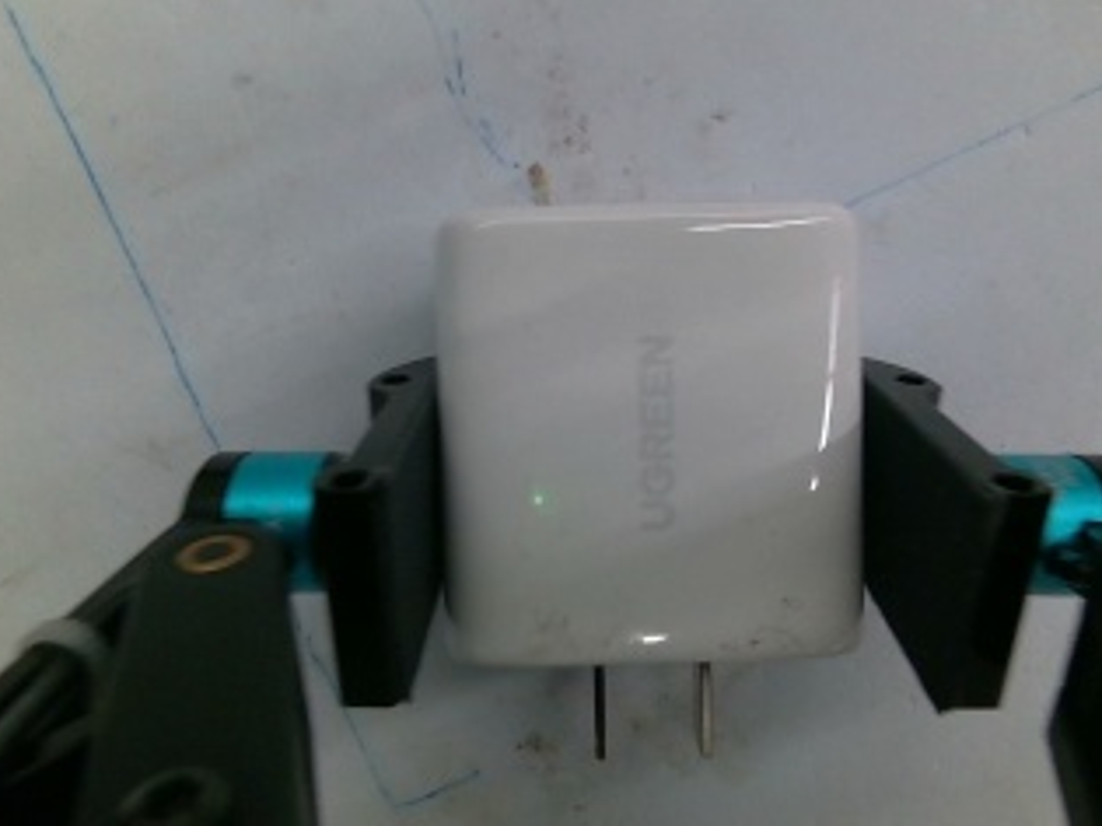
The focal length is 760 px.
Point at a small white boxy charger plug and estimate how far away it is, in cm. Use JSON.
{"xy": [652, 348], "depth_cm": 7.6}
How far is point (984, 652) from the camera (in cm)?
6.8
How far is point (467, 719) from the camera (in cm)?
10.8
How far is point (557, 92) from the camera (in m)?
0.106
